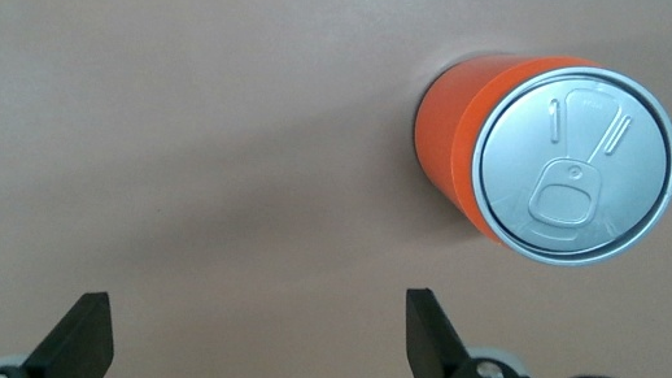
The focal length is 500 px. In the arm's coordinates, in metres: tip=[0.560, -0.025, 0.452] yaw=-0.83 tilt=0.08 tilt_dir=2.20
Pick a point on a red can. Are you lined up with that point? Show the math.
Red can: pixel (454, 135)
Spot straight below the gripper: (309, 126)
Offset right in the picture ≈ 0.138 m
Offset up in the picture ≈ 0.008 m
Picture right, in the arm's axes = (cos(yaw), sin(yaw)) = (cos(-0.83), sin(-0.83)) = (0.675, -0.738)
Picture up, in the arm's axes = (-sin(yaw), cos(yaw)) = (0.738, 0.675)
Move = offset right × picture right + offset up × picture up = 0.138 × (0.675, -0.738) + 0.008 × (0.738, 0.675) = (0.099, -0.096) m
Target = tip + move = (0.560, -0.025) + (0.099, -0.096) = (0.659, -0.121) m
Length of the move = √(0.099² + (-0.096)²) = 0.138 m
Lined up (within 0.02 m)? 0.138 ≥ 0.02, so no
